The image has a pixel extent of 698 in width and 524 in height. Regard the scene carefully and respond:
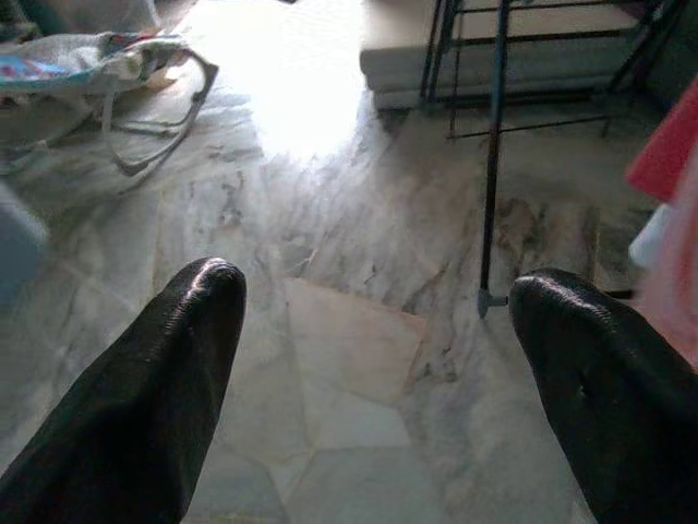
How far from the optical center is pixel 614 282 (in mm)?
880

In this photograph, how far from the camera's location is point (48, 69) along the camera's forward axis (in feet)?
3.900

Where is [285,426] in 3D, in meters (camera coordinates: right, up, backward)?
(-0.112, -0.276, -0.741)

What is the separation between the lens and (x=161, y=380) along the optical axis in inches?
2.39

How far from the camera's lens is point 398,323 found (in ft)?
2.806

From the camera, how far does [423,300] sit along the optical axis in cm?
88.4

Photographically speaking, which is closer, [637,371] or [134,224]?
[637,371]

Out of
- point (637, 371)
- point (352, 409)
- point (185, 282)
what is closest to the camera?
point (637, 371)

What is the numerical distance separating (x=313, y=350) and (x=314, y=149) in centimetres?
64.2

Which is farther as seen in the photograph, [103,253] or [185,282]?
[103,253]

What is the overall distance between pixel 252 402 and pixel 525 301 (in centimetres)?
74.4

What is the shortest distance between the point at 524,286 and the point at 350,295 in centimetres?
80.4

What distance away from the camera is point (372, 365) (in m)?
0.804

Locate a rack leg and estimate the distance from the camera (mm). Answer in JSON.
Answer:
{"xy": [493, 164], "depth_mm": 721}

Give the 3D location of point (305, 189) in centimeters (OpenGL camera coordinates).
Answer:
(-11.7, 18.8, -113.2)

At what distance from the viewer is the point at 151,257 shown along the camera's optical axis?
1.002 meters

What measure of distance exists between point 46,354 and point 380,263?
68.9 centimetres

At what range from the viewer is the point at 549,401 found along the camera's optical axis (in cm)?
8.6
